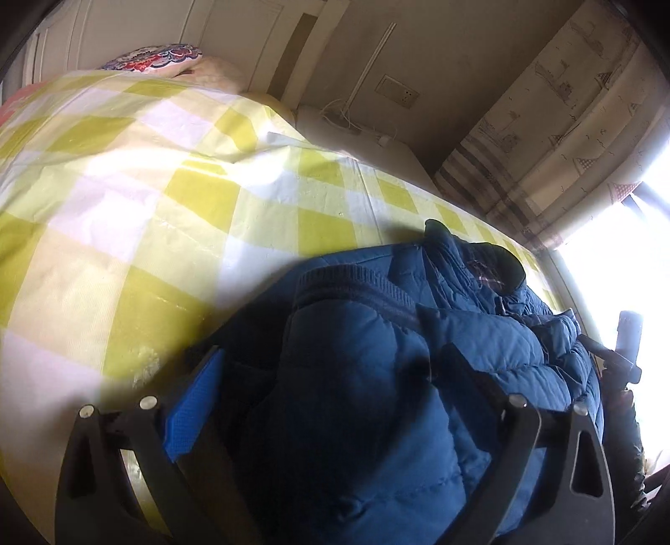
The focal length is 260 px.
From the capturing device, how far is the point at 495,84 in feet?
2.332

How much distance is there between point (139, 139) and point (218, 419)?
174 mm

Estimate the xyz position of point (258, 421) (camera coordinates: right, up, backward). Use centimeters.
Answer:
(-3.3, -6.2, -9.6)

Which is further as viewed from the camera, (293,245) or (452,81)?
(452,81)

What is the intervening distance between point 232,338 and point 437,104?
113.2 centimetres

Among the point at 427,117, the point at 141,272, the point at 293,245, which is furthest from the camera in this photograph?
the point at 427,117

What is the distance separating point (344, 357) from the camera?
0.094 m

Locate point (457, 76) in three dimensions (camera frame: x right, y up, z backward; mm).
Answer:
(493, 799, -716)

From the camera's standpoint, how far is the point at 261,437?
0.299 feet

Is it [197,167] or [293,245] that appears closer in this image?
[197,167]

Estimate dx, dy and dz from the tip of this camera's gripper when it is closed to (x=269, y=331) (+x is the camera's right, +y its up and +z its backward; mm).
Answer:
(-34, 6, -2)

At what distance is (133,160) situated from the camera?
4.28 inches

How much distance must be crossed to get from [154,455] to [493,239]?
539 millimetres

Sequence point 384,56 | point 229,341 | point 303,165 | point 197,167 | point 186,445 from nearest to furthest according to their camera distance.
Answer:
point 186,445 < point 229,341 < point 197,167 < point 303,165 < point 384,56

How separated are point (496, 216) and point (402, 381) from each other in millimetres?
869

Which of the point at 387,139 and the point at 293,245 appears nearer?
the point at 293,245

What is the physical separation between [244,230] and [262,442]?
5.34 inches

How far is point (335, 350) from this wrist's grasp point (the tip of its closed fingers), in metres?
0.036

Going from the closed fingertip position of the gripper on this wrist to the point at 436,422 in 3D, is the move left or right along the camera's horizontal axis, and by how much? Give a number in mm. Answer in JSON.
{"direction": "right", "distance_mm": 41}

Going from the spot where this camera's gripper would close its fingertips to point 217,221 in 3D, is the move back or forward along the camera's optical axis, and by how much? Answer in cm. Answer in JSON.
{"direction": "forward", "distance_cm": 2.4}

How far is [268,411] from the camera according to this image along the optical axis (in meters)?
0.096

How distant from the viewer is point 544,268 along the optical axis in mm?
549

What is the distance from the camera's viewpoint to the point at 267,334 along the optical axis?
0.428ft

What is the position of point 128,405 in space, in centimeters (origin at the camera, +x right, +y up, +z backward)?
(-8.3, -5.1, -6.9)

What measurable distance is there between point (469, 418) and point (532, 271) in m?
0.556

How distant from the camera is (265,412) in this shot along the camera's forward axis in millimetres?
96

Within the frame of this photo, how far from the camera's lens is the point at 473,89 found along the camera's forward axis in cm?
75.3
